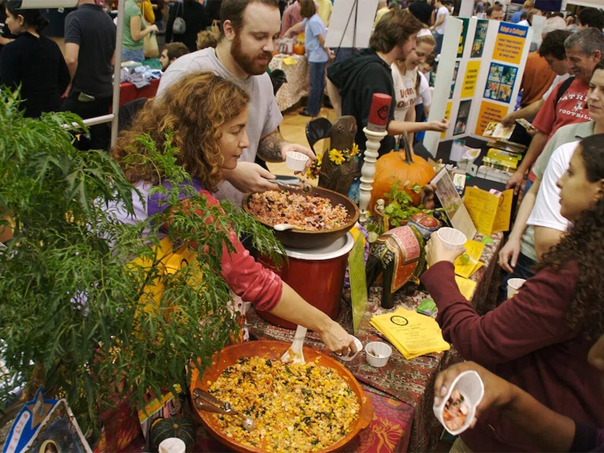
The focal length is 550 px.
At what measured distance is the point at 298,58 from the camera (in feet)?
25.7

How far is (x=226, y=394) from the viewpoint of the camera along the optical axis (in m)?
1.36

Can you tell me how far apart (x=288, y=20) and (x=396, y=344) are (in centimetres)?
742

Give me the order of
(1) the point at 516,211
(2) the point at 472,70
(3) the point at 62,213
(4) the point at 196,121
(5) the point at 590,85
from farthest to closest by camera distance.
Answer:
1. (2) the point at 472,70
2. (1) the point at 516,211
3. (5) the point at 590,85
4. (4) the point at 196,121
5. (3) the point at 62,213

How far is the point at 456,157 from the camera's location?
467cm

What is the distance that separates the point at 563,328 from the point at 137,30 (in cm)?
535

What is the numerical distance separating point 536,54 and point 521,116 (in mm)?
1286

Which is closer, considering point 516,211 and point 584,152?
point 584,152

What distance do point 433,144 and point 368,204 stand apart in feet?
9.68

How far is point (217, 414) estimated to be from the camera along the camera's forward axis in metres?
1.28

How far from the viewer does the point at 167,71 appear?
2.22m

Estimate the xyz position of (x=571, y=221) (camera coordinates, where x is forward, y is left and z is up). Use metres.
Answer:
(1.37, -0.69, 0.01)

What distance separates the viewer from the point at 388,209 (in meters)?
2.27

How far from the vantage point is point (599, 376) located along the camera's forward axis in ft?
3.90

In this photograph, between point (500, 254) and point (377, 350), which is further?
point (500, 254)

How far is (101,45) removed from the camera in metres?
3.96

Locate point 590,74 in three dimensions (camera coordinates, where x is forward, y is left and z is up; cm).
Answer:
(306, -164, 87)

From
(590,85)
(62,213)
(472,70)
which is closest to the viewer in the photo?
(62,213)

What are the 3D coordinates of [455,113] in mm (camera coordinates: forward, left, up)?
(5172, -1471, 1075)

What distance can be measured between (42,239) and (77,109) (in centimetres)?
340

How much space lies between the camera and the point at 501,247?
2960mm

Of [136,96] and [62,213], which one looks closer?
[62,213]

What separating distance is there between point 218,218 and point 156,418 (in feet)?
1.62
